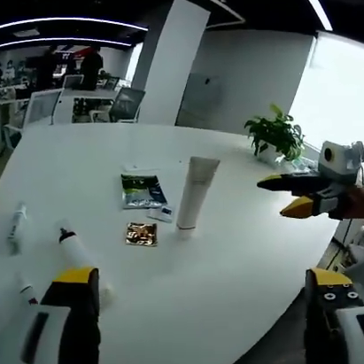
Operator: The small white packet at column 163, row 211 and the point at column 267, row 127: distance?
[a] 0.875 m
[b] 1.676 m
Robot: a
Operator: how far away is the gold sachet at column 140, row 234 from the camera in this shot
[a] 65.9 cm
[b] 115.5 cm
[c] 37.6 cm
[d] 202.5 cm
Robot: c
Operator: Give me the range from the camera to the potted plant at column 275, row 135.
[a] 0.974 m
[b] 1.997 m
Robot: a
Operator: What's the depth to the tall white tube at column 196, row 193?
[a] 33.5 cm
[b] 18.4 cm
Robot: a
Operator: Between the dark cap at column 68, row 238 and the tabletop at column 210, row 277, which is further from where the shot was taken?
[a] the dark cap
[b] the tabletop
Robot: b
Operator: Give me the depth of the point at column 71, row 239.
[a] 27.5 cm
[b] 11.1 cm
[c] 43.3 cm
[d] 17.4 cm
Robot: a
